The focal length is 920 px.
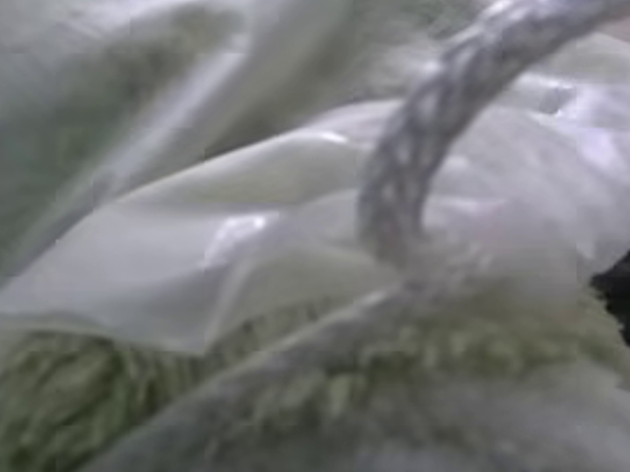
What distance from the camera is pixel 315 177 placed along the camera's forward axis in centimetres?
6.5

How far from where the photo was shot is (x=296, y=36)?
78 mm

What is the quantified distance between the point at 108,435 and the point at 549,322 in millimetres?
28

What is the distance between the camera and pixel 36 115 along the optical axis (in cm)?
8.2

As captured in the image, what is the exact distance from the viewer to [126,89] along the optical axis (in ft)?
0.262

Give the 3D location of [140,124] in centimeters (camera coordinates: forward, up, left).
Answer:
(7.8, 0.9, 1.5)

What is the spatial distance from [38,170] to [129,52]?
0.013 m

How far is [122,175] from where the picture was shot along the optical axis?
0.074m

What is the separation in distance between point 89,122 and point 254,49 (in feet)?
0.052

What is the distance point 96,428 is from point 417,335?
20mm

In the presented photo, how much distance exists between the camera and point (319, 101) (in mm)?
78

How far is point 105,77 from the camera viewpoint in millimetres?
81

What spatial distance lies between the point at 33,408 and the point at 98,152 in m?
0.027

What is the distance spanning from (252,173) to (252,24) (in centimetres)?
1.9

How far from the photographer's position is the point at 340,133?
2.62 inches

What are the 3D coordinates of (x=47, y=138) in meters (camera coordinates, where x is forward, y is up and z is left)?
(0.081, 0.009, 0.023)

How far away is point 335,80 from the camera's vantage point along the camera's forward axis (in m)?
0.079

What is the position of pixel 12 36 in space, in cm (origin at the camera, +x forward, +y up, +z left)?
(8.6, 1.9, 2.8)
